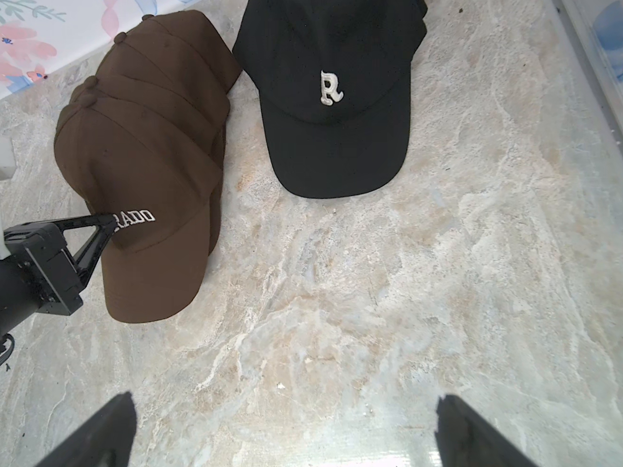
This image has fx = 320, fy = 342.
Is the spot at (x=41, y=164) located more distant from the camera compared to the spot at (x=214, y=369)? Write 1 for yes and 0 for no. 1
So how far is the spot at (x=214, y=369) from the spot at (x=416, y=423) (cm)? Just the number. 23.3
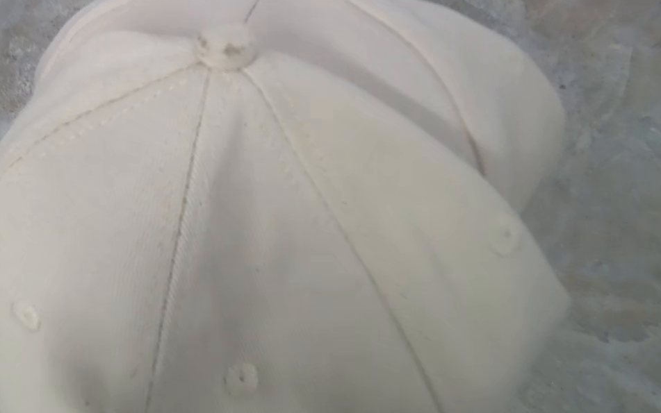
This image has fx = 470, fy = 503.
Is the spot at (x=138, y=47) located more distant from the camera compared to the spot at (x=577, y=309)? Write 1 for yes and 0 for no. 0
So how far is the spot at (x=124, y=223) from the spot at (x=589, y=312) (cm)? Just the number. 19.4
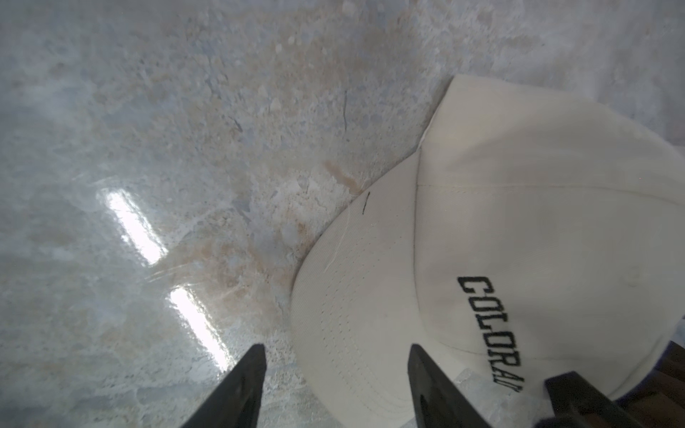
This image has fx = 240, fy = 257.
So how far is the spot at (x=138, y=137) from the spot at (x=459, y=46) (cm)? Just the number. 17.4
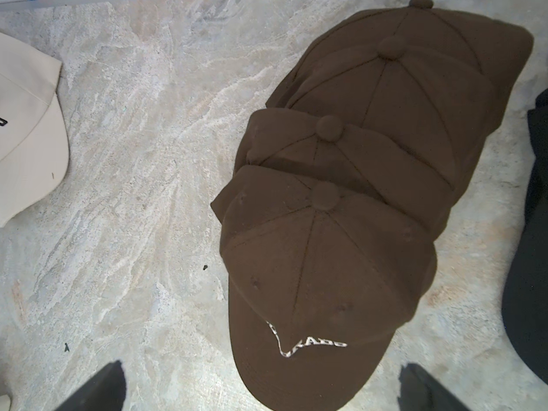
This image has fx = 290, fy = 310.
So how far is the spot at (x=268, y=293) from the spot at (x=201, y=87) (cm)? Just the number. 25.9
